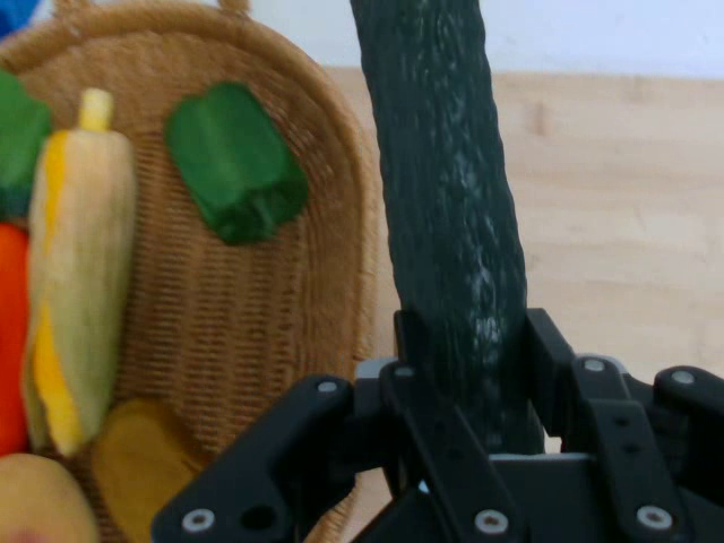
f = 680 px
Prompt: Okay, and how long is the corn cob at (80, 293)?
Response: 0.207 meters

Prompt: Could you check which is nearer to the camera, the brownish potato at (140, 471) or the basket at (283, 328)?
Response: the brownish potato

Prompt: Distance of the cucumber at (447, 216) relative to the brownish potato at (140, 471)?
Response: 0.250 meters

